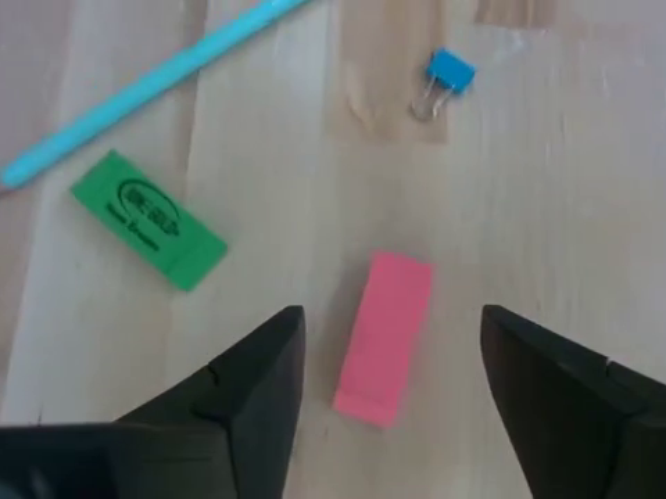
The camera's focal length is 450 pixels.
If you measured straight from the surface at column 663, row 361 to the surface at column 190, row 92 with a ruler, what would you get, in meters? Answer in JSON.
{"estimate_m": 0.179}
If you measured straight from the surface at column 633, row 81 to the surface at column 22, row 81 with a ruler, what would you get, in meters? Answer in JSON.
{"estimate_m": 0.215}
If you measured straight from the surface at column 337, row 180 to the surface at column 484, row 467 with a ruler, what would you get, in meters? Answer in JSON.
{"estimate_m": 0.099}
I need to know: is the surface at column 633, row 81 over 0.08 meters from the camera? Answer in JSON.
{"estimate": true}
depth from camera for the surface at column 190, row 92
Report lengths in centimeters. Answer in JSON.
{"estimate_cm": 15.8}
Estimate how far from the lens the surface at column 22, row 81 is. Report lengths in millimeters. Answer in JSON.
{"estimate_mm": 160}
